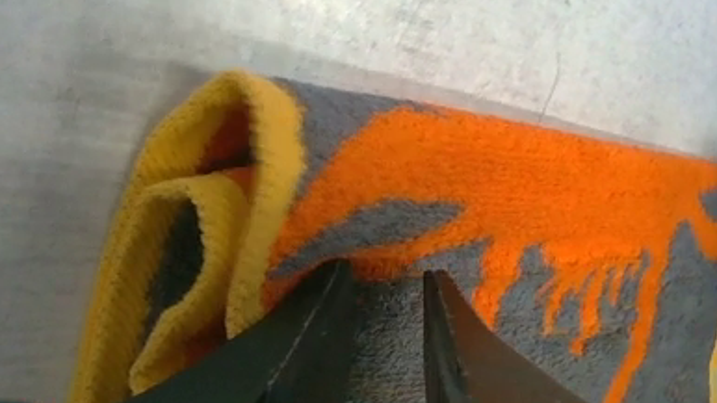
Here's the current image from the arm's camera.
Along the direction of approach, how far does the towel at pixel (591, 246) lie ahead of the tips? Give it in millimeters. 40 mm
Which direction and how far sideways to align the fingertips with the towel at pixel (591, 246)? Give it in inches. 2.2 in right
